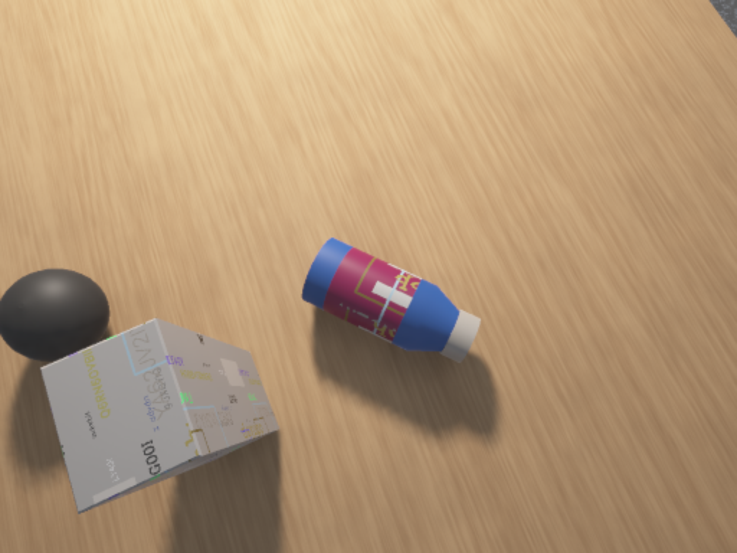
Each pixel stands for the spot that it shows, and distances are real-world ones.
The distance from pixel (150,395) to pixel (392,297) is 14 centimetres.
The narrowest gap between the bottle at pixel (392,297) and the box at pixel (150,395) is 5 centimetres.
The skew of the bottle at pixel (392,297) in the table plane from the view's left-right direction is 26°.
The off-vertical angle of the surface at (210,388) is 0°.
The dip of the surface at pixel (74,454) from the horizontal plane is 0°.
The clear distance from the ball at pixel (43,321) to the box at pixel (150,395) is 5 centimetres.
